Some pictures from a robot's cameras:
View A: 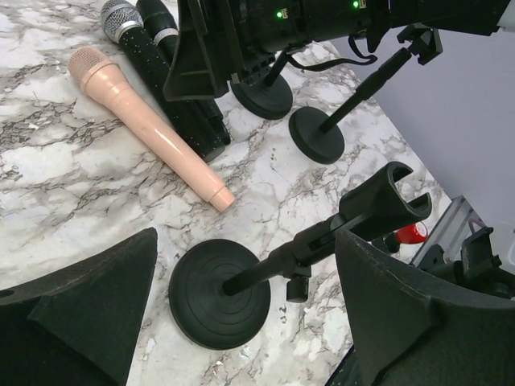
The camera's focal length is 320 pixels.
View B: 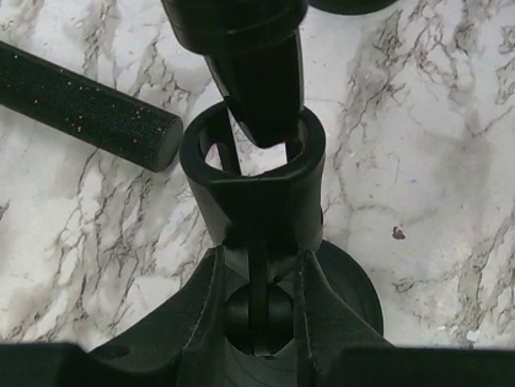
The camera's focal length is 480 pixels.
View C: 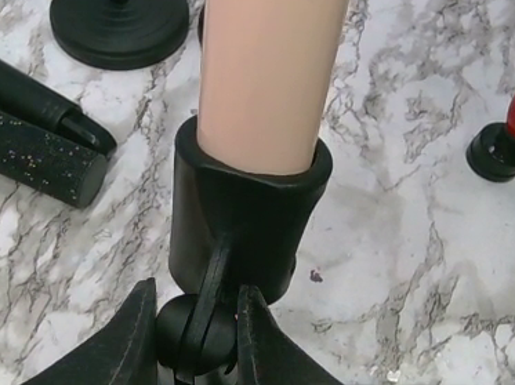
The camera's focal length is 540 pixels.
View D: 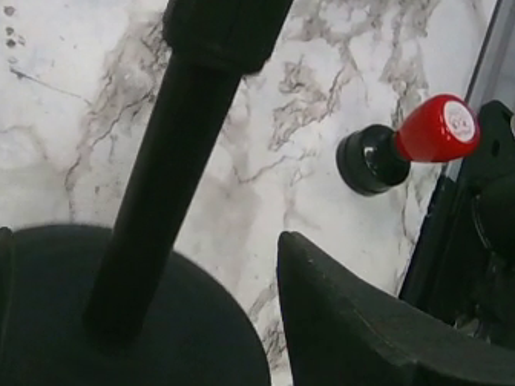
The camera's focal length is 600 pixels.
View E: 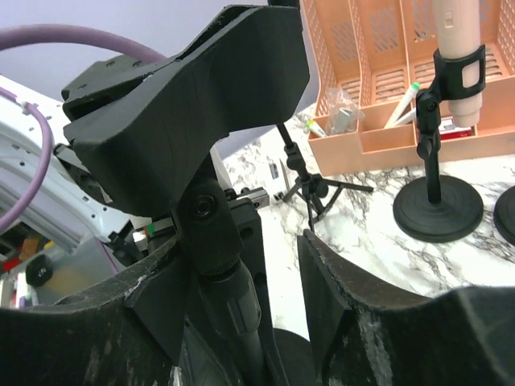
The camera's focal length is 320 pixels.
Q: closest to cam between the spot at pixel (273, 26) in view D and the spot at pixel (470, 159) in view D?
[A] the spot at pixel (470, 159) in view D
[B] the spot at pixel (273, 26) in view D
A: [B] the spot at pixel (273, 26) in view D
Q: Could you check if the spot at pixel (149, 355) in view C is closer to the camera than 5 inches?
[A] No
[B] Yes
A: [B] Yes
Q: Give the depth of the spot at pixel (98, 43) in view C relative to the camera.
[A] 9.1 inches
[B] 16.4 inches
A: [B] 16.4 inches
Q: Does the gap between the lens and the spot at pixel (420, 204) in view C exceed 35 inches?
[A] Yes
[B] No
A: [B] No
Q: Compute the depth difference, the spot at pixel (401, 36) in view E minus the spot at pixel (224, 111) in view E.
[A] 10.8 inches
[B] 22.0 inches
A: [B] 22.0 inches
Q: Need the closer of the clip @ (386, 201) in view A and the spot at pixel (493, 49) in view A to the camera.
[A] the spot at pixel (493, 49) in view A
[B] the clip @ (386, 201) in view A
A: [B] the clip @ (386, 201) in view A
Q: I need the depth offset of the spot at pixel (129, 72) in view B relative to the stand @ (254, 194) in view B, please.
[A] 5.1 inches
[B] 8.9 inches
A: [B] 8.9 inches
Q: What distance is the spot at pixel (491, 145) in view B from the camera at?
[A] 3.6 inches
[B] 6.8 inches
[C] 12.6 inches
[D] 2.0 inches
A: [C] 12.6 inches
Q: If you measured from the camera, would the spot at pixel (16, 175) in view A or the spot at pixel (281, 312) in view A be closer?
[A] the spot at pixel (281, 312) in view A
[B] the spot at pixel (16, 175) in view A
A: [B] the spot at pixel (16, 175) in view A
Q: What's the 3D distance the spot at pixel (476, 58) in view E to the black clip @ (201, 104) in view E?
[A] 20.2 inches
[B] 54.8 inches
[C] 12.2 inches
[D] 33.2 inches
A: [C] 12.2 inches
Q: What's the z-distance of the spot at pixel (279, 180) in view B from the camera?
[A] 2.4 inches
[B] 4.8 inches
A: [B] 4.8 inches
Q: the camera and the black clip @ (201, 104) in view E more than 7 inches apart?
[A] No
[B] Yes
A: [A] No
